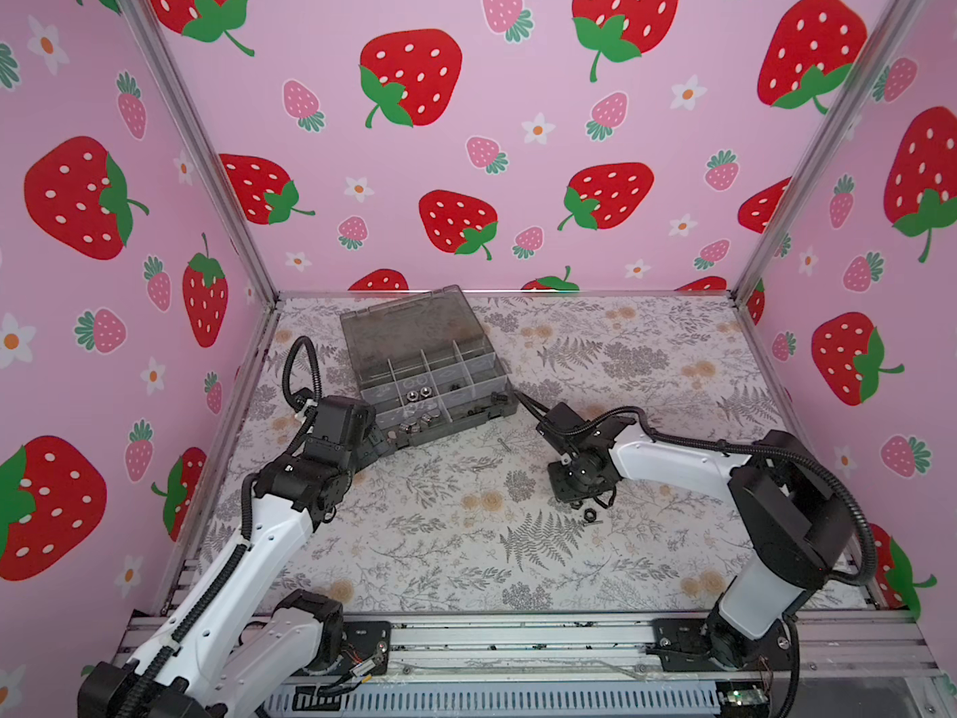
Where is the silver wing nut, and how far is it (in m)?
(411, 428), 0.982 m
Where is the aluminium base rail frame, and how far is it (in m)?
(430, 666), 0.744 m
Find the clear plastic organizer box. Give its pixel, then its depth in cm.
(430, 368), 102.2 cm
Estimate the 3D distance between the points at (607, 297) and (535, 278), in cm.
18.6
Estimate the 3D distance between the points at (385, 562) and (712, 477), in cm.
56.3
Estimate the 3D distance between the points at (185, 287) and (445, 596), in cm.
72.8
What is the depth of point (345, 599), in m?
0.803
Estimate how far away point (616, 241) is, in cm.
115.1
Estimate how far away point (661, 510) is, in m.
0.893
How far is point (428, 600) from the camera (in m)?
0.801
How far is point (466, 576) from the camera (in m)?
0.826
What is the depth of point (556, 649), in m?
0.764
